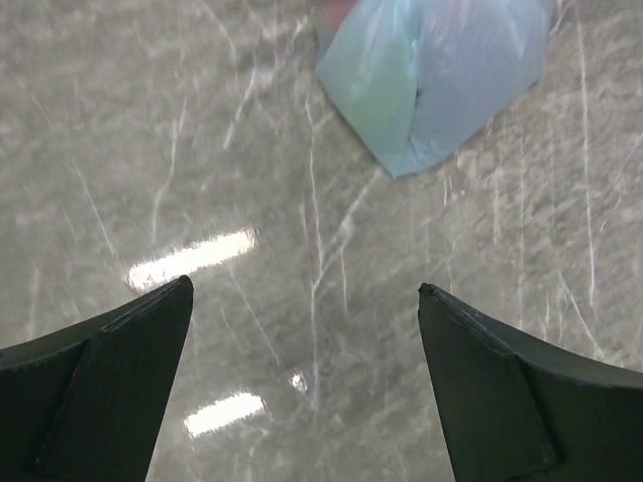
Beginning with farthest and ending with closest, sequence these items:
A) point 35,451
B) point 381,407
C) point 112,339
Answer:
point 381,407, point 112,339, point 35,451

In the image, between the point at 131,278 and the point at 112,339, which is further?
the point at 131,278

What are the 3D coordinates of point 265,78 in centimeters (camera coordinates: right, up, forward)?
(-5.1, 15.4, 36.6)

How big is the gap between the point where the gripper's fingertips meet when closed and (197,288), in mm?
215

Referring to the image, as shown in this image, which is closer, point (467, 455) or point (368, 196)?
point (467, 455)

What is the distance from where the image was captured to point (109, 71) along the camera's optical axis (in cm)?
34.5

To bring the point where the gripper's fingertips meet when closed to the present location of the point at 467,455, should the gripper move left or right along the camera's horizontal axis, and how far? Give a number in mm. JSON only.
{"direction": "right", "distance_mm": 44}

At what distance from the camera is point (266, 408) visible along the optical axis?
0.34m

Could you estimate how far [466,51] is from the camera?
10.81 inches

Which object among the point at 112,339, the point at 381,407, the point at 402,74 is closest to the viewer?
the point at 112,339

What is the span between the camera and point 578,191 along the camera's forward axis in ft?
1.32

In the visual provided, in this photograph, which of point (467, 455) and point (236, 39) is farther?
point (236, 39)

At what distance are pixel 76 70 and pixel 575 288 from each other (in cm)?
51.2

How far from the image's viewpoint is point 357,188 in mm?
368

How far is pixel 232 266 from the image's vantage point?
1.130ft

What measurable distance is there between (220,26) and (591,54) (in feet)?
1.29

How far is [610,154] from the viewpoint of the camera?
41.3 centimetres

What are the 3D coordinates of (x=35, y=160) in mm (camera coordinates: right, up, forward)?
(-241, 71, 329)

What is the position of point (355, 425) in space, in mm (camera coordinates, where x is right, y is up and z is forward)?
(31, -161, 347)

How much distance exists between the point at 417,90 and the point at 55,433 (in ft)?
0.99

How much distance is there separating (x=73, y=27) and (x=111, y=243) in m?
0.20

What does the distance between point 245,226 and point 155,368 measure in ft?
0.78

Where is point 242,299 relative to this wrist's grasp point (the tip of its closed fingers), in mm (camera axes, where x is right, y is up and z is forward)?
(-62, -31, 194)

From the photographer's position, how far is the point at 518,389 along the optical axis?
0.07 meters

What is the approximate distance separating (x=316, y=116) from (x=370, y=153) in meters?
0.06

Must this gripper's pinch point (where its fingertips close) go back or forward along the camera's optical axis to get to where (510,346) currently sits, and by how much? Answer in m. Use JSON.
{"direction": "back", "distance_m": 0.062}

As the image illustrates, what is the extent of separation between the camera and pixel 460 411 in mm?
106
